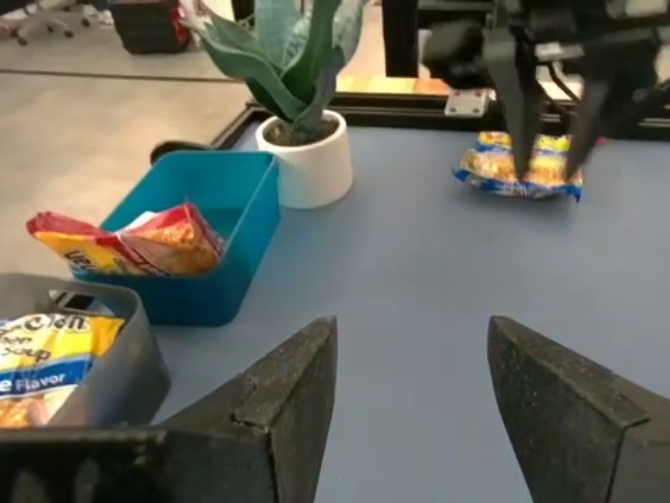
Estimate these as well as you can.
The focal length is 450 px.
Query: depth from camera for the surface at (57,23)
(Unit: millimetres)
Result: 4460
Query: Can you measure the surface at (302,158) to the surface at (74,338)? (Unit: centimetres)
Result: 25.8
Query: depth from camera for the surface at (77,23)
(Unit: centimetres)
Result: 454.4
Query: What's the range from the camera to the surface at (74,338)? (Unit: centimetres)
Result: 29.9
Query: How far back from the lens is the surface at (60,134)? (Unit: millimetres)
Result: 2863
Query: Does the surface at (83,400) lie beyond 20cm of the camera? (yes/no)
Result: yes
